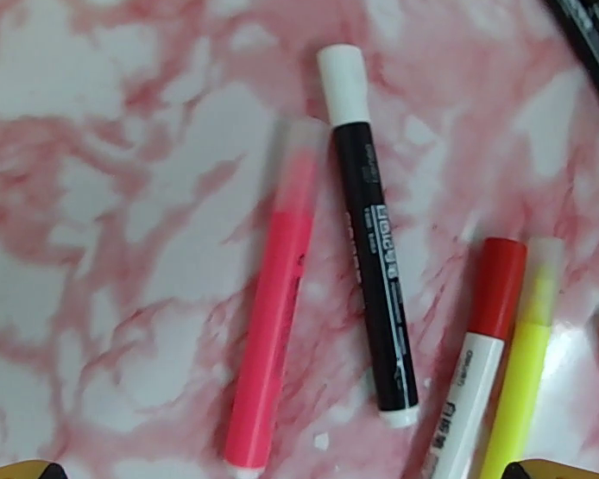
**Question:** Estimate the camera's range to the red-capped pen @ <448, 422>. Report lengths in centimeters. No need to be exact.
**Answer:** Around 21 cm

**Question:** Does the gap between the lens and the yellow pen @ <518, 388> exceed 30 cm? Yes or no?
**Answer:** No

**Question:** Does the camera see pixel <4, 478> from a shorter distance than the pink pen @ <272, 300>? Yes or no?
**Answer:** Yes

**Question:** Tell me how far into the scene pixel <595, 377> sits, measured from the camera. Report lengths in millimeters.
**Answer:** Around 229 mm

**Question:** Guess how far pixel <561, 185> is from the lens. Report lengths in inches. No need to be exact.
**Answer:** Around 9 in

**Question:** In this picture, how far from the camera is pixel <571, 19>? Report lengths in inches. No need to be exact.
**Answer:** Around 9 in

